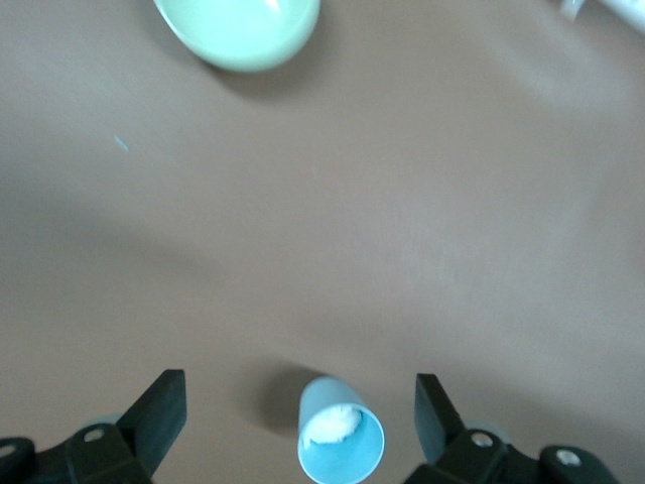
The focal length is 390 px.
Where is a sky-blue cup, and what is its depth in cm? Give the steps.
Location: (344, 463)
Edge pixels: (298, 430), (382, 430)
Span in the image = 382 - 298 = 84 px
Physical span ≈ 7.3 cm
Depth = focal length × physical span / span in the image = 390 × 7.3 / 84 = 33.9 cm
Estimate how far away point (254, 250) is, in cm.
38.9
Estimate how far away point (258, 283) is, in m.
0.392
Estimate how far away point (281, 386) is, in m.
0.405
